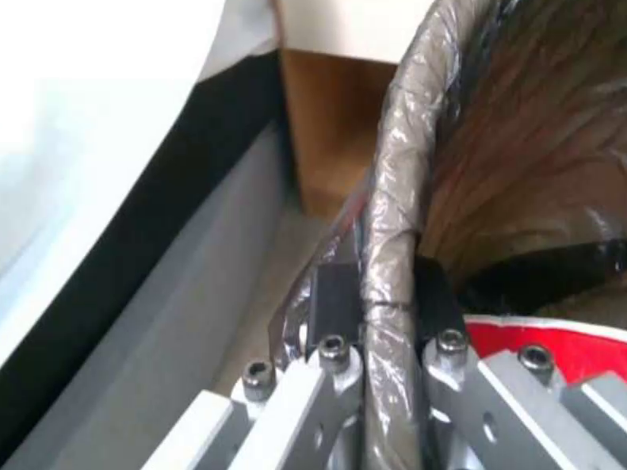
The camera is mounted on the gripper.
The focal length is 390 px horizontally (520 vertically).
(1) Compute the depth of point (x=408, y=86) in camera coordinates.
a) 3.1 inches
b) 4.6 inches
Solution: b
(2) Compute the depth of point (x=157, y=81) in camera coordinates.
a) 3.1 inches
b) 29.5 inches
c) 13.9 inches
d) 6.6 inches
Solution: c
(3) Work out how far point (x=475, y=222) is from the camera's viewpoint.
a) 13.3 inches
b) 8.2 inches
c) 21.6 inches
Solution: b
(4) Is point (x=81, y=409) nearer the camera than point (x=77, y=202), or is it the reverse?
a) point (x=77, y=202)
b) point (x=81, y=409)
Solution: a
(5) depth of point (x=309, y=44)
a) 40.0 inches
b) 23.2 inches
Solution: b
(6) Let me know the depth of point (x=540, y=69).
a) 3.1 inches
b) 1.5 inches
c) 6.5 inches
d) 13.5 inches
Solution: c
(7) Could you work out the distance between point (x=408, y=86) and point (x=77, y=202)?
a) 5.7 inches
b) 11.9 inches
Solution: b
